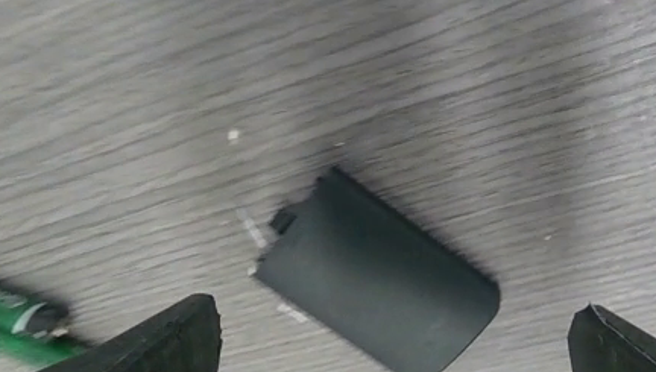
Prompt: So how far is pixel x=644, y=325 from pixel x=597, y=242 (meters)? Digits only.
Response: 0.028

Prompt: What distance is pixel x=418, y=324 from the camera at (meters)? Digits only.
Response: 0.169

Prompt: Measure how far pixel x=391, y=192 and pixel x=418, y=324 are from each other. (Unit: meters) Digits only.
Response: 0.036

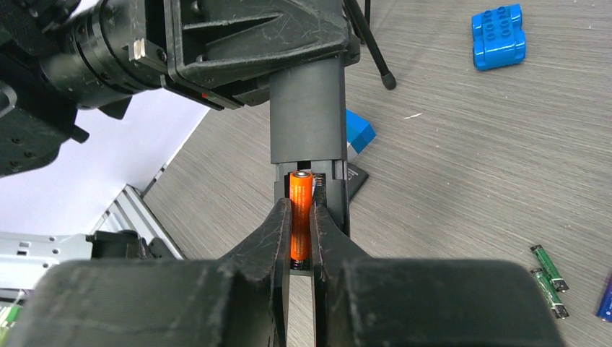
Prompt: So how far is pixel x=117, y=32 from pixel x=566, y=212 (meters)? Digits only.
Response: 0.403

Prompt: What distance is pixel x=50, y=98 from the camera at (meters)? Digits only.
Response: 0.207

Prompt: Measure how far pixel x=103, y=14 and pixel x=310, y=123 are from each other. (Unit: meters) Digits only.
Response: 0.140

